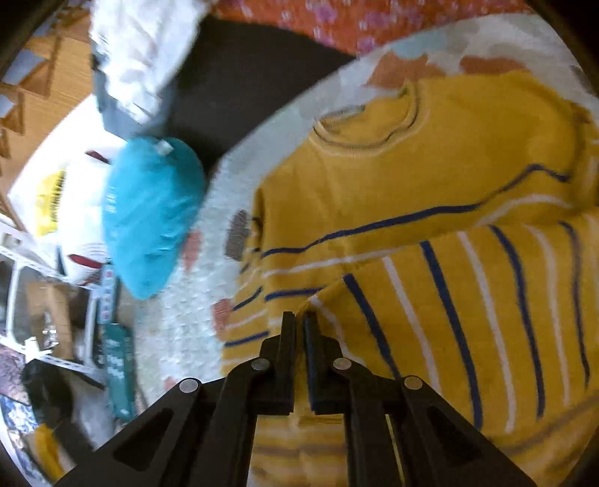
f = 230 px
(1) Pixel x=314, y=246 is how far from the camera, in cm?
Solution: 18.7 cm
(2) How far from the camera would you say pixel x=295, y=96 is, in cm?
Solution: 30.9 cm
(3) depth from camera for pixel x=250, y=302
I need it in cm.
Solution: 22.7 cm
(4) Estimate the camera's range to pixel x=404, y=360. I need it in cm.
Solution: 10.7 cm
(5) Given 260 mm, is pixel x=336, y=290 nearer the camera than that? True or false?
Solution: true
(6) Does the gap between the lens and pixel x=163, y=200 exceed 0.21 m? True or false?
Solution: true
